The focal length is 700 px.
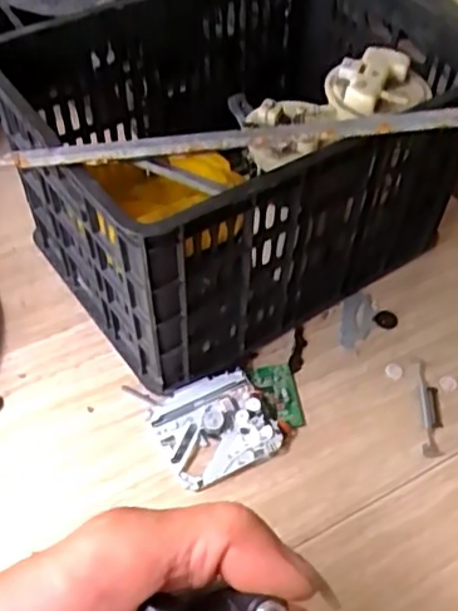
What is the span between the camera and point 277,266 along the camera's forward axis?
0.75m

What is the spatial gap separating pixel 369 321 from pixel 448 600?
1.132ft

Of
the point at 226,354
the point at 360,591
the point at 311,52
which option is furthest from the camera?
the point at 311,52

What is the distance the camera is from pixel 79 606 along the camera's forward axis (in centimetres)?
17.8

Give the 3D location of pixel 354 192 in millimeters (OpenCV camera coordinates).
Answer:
(137, -122, 760)

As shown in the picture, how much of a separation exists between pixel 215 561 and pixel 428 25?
800mm

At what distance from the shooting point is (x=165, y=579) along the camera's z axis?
0.611 ft

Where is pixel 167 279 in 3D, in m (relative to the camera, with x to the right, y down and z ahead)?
(-0.056, -0.024, 0.649)

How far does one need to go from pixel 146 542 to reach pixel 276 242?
55.5 cm

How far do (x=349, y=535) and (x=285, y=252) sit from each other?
302mm

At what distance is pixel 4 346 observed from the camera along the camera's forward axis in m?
0.84

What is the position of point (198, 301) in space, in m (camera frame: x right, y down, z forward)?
(-0.031, -0.003, 0.736)

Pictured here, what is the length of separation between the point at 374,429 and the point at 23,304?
44.9cm

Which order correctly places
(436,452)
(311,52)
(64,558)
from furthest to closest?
(311,52)
(436,452)
(64,558)

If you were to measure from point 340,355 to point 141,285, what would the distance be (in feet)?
0.98

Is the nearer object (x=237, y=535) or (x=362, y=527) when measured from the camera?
(x=237, y=535)

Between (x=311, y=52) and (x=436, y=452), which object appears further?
(x=311, y=52)

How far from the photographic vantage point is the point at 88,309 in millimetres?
875

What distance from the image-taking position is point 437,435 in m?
0.78

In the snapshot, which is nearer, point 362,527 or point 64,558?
point 64,558

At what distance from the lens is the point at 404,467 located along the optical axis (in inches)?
29.68

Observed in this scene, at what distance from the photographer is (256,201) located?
0.63m

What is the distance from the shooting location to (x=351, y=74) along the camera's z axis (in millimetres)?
766
